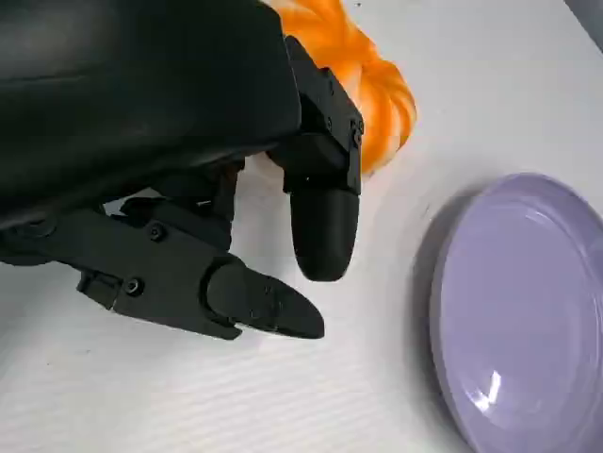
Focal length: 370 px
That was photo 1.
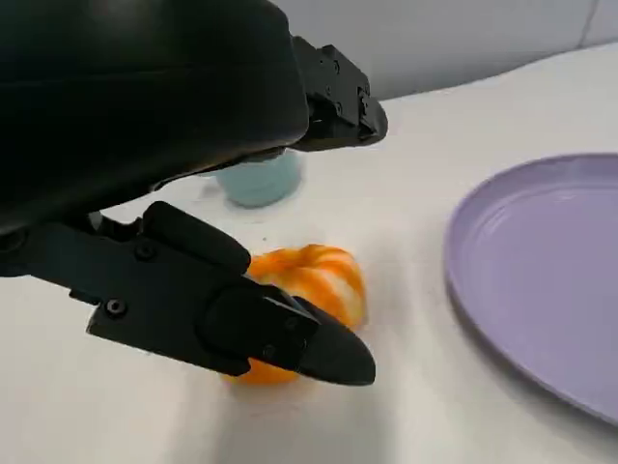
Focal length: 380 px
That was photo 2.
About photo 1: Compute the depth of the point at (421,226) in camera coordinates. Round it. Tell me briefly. Looks like 9 inches.
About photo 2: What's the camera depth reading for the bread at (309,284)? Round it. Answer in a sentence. The bread at (309,284) sits about 9 inches away.
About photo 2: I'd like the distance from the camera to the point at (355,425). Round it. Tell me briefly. Depth: 8 inches.
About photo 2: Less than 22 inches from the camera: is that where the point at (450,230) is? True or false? true
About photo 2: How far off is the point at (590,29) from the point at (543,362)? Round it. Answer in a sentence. I'd say 17 inches.
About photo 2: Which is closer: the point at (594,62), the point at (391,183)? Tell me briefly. the point at (391,183)
